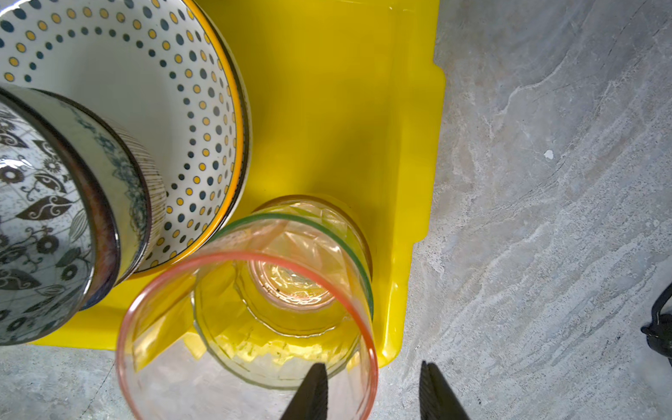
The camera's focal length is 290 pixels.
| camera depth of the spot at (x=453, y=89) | 23 cm |
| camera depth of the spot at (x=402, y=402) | 29 cm |
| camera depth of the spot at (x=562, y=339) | 26 cm |
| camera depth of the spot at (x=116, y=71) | 23 cm |
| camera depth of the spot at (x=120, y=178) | 16 cm |
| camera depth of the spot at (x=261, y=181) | 26 cm |
